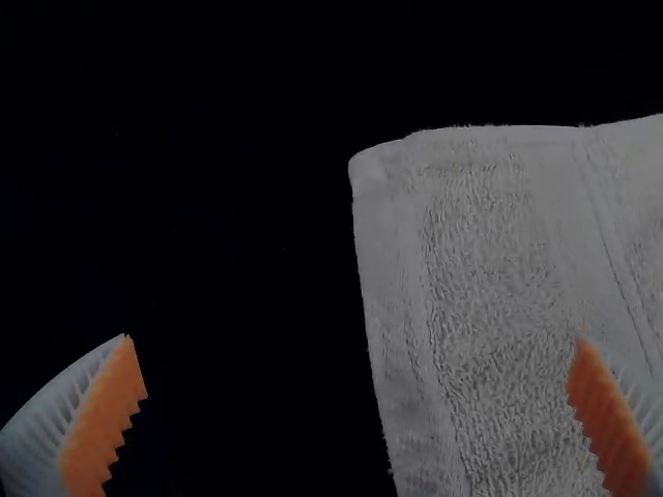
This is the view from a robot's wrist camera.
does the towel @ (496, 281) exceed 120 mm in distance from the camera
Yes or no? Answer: Yes
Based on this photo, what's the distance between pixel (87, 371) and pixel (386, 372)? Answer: Close to 82 mm.
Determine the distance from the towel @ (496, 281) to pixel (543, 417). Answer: Somewhere around 43 mm.
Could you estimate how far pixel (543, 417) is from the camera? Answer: The depth is 149 mm.
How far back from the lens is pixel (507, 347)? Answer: Pixel (507, 347) sits about 157 mm away.
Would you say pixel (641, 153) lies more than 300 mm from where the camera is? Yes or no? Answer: No
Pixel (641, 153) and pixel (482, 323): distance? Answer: Roughly 94 mm.
